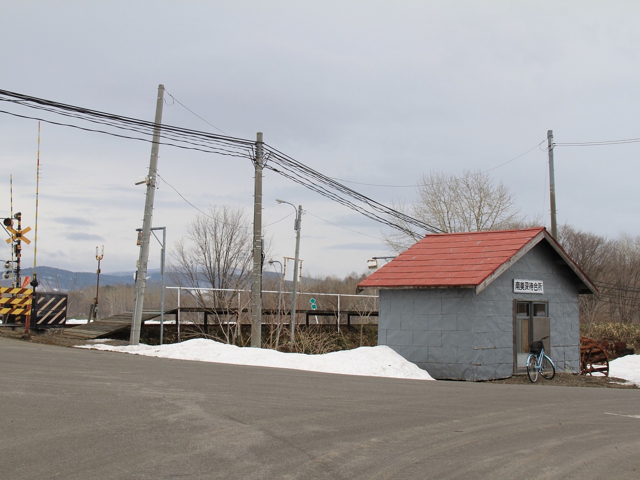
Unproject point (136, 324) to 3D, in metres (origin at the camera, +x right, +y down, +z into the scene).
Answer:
(-5.71, 2.62, 18.75)

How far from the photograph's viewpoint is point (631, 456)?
6.76 m

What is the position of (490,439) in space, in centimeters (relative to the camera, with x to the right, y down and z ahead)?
(207, 244, 728)

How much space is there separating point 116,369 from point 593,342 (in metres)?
18.2

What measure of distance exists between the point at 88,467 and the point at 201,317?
28325mm

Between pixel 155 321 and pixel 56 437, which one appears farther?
pixel 155 321

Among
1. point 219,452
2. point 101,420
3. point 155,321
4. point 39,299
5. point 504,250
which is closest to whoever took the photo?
point 219,452

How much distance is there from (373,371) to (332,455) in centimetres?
968

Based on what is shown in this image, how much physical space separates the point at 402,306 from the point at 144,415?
12.1m

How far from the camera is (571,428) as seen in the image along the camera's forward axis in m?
8.32

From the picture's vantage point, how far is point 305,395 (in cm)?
1014

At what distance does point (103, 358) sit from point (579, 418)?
10659 mm

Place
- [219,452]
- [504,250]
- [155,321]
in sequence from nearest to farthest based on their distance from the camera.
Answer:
[219,452] < [504,250] < [155,321]

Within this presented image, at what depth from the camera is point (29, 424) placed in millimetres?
7145

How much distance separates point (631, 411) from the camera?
34.8 feet

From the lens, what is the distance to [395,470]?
18.9ft

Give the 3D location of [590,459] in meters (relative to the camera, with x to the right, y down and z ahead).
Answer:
(2.97, 2.40, 6.52)

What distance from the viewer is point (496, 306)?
18016 millimetres

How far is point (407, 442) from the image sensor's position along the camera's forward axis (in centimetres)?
692

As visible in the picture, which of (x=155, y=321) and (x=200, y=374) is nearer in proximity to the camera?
(x=200, y=374)

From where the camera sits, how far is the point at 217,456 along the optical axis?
5.98m

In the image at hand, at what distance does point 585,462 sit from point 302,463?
3054 millimetres

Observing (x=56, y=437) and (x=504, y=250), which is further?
(x=504, y=250)
